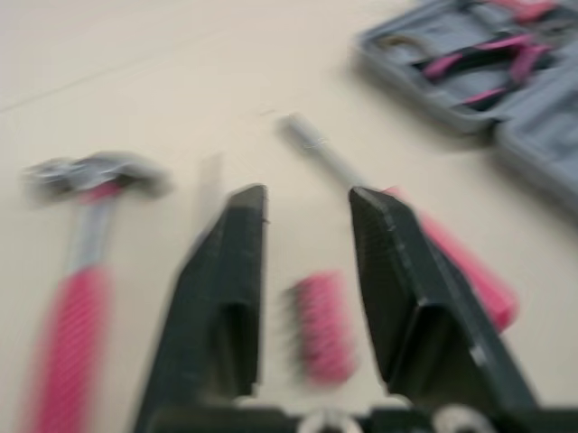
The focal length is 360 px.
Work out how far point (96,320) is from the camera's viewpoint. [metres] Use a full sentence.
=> The estimated depth of point (96,320) from the camera is 0.171 m.
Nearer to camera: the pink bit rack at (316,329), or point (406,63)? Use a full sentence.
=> Measured from the camera, the closer of the pink bit rack at (316,329) and point (406,63) is the pink bit rack at (316,329).
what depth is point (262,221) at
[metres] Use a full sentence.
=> In this image, the depth of point (262,221) is roughly 0.076 m.
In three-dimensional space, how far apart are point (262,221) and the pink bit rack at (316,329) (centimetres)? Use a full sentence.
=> The real-world distance between point (262,221) and the pink bit rack at (316,329) is approximately 10.4 cm.
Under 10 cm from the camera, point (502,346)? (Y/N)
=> Y.
